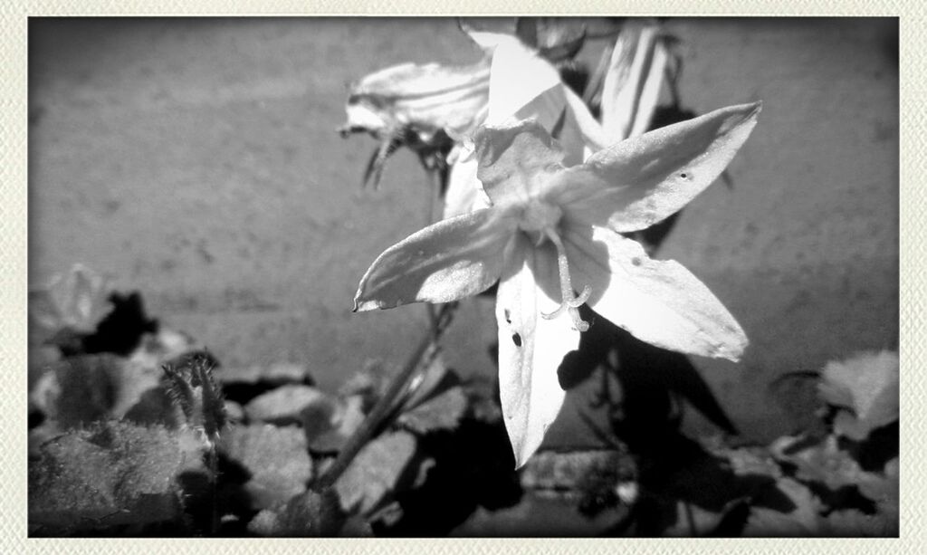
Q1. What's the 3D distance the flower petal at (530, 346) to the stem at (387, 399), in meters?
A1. 0.017 m

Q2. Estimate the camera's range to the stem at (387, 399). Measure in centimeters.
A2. 7.0 cm

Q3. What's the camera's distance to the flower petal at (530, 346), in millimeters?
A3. 58 mm

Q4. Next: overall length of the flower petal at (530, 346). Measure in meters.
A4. 0.015 m

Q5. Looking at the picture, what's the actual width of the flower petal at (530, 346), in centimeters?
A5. 0.5 cm

